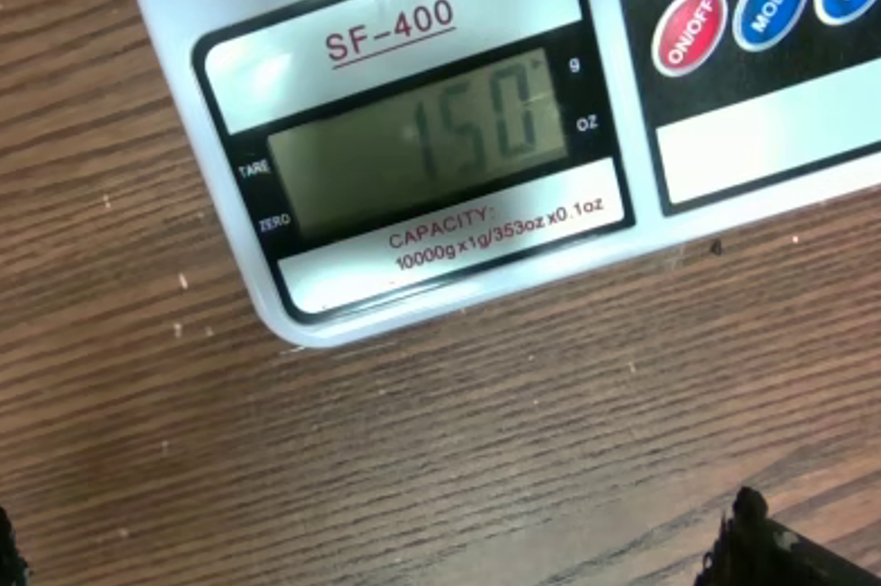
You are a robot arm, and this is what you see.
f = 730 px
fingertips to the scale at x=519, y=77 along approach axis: 6cm
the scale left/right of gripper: right
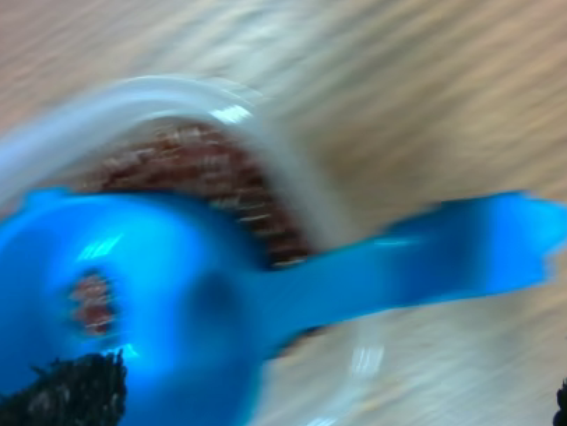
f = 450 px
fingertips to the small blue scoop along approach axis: 5cm
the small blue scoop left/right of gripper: left
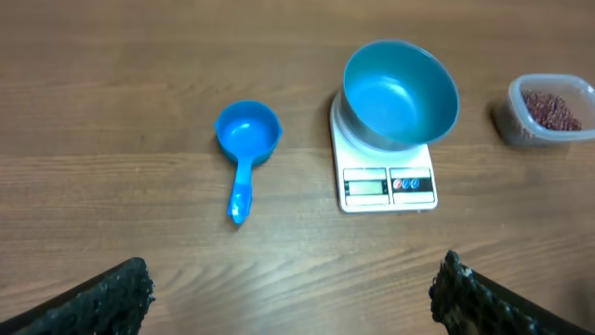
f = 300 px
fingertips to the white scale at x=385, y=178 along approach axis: 33cm
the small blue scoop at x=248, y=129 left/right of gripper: left
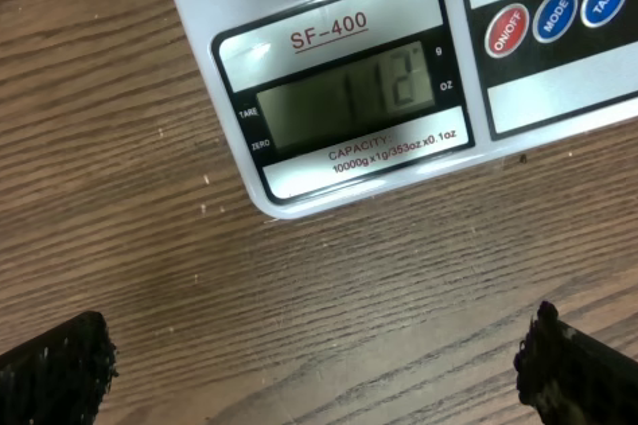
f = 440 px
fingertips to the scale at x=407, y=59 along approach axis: 6cm
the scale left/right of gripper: right
